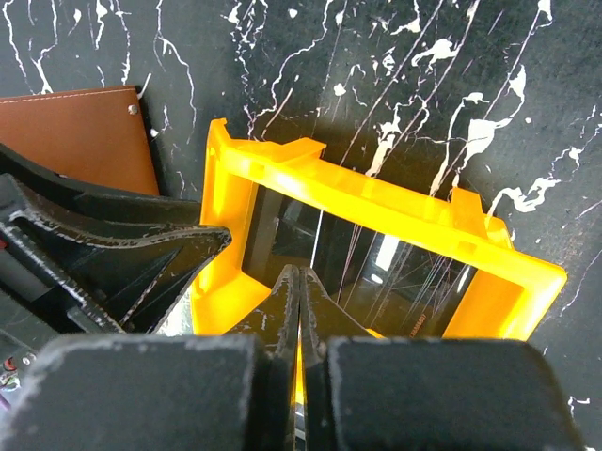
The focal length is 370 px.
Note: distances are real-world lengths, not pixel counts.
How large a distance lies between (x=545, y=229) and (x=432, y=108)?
0.091 metres

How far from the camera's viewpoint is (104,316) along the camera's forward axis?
155 millimetres

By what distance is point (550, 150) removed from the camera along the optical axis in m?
0.186

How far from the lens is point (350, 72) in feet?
0.668

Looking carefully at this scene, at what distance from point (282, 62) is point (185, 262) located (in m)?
0.127

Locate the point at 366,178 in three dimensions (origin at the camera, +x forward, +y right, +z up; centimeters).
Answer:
(19.9, 3.3, 2.7)

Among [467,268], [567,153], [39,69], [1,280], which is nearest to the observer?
[1,280]

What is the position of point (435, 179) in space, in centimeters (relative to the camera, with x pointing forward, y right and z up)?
(20.9, 7.5, 2.8)

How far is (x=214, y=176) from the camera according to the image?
0.669 feet

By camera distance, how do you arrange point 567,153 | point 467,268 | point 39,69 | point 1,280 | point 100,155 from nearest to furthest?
point 1,280
point 567,153
point 467,268
point 100,155
point 39,69

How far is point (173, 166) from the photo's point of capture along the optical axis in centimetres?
26.4

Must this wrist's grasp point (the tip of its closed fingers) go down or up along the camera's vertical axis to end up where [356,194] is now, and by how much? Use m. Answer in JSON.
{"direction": "up", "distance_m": 0.034}

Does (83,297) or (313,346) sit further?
(83,297)

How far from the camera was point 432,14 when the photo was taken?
0.182m

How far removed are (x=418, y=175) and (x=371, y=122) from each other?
4.0 centimetres

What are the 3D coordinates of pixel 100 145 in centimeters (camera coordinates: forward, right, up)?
(23.9, -13.4, 5.5)

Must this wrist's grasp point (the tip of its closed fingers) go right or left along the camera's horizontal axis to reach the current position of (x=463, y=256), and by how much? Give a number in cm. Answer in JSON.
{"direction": "right", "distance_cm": 6.1}

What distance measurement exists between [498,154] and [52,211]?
0.205 meters

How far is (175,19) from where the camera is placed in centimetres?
22.5

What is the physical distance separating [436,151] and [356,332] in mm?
151

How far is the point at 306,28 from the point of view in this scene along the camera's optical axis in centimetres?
20.3

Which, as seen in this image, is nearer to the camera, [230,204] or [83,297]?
[83,297]

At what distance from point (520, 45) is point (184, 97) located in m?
0.195

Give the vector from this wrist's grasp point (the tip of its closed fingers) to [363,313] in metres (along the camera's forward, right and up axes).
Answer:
(0.103, 0.042, -0.038)

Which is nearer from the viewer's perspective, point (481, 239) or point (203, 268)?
point (481, 239)

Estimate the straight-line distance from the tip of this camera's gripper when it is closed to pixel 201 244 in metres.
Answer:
0.079

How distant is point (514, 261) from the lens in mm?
132
